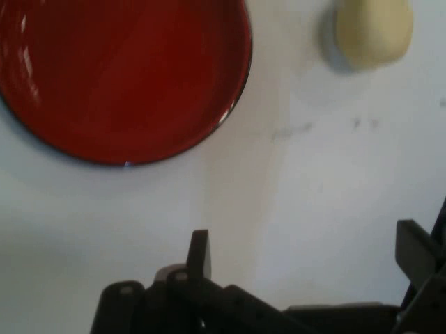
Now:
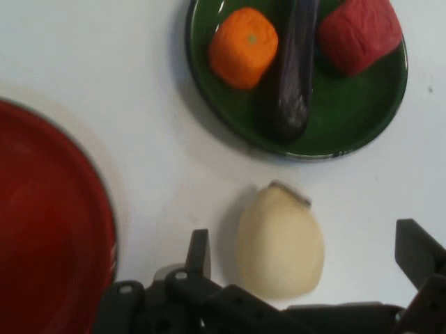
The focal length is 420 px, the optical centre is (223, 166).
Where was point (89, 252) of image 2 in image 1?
[223, 39]
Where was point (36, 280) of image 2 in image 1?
[186, 62]
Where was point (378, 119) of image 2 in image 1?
out of view
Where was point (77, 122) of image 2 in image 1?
out of view
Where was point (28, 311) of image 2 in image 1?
[183, 83]
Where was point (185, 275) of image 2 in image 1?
on the gripper
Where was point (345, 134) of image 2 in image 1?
out of view
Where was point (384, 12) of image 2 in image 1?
out of view
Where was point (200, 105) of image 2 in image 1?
out of view
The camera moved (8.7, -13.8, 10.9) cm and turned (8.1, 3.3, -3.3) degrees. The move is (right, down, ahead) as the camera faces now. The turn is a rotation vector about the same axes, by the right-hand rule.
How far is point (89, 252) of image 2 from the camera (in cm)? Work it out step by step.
Match in image 1: (223, 39)
Lens distortion: small
Corrected for the turn = (223, 39) rotated by (-8.1, -3.3, 3.3) degrees = (205, 101)
Shift in y = 101 − 252 = -151 px
Pixels from centre = 101 − 166 = -65 px
Depth = (focal length × move down − pixels from centre × move ahead) ÷ shift = (420 × (-13.8) − (-65) × 10.9) ÷ (-151) = (-5796 − (-708.5)) ÷ (-151) = -5087.5 ÷ (-151) = 33.7 cm
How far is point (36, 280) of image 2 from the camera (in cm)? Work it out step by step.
Match in image 1: (186, 62)
Lens distortion: small
Corrected for the turn = (186, 62) rotated by (-8.1, -3.3, 3.3) degrees = (167, 120)
Shift in y = 120 − 280 = -160 px
Pixels from centre = 120 − 166 = -46 px
Depth = (focal length × move down − pixels from centre × move ahead) ÷ shift = (420 × (-13.8) − (-46) × 10.9) ÷ (-160) = (-5796 − (-501.4)) ÷ (-160) = -5294.6 ÷ (-160) = 33.1 cm
